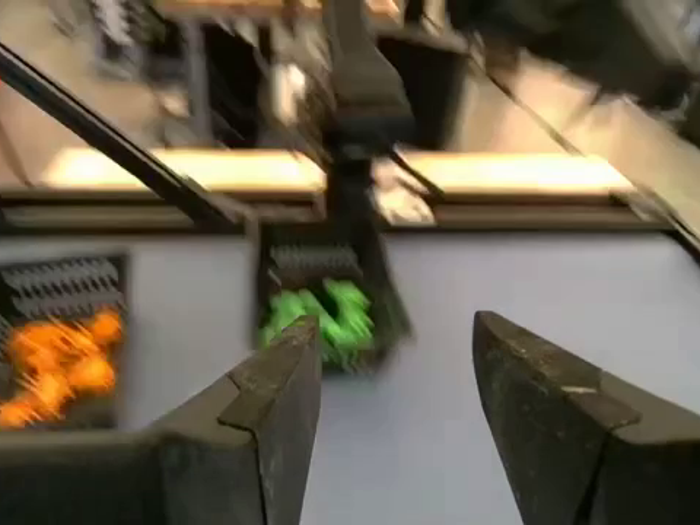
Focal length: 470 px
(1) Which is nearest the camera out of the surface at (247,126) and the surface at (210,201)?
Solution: The surface at (210,201)
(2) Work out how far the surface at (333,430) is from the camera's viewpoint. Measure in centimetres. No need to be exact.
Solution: 32 centimeters
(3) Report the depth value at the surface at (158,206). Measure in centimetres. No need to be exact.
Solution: 49 centimeters
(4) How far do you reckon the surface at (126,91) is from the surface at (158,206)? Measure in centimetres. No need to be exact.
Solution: 231 centimeters
